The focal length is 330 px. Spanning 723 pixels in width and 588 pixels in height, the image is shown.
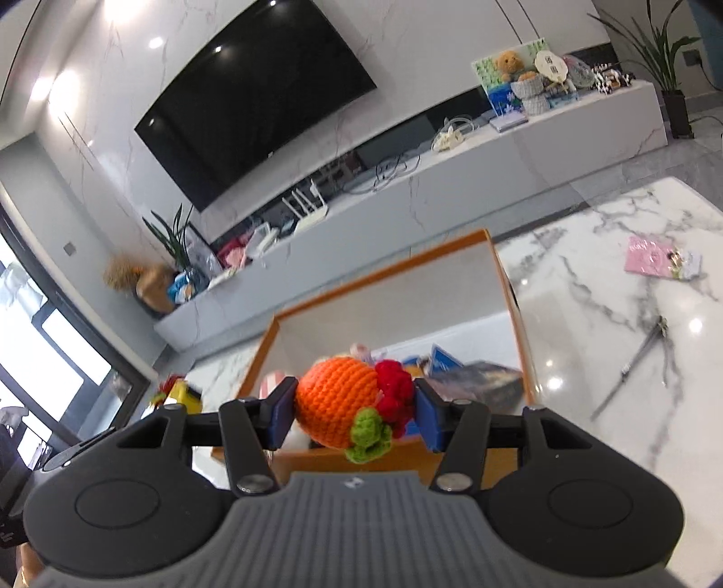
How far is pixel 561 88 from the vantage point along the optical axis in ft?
3.332

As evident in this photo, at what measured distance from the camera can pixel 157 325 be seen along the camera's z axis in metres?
2.306

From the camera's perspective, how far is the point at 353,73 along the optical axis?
1198 millimetres

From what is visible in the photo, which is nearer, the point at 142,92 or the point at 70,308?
the point at 142,92

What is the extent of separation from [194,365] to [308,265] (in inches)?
44.00

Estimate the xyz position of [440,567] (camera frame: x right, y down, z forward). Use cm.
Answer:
(1.2, 3.6, 3.5)

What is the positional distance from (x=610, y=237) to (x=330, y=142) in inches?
56.39

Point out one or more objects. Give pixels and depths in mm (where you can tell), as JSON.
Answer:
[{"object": "white marble table", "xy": [610, 362], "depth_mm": 247}, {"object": "pink packet", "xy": [660, 260]}, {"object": "orange crocheted fruit", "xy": [339, 400], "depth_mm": 117}]

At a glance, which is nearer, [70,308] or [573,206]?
[573,206]

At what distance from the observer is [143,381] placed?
2.353 metres

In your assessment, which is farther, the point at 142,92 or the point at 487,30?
the point at 142,92

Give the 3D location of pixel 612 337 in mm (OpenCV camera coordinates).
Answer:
(253, 33, 262)

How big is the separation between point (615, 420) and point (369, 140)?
1.583 metres

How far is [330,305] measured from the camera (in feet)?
1.357

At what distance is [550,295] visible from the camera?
0.353 m

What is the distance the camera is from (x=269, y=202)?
5.830 ft

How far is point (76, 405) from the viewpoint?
212.7cm

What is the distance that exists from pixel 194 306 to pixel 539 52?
239.9cm
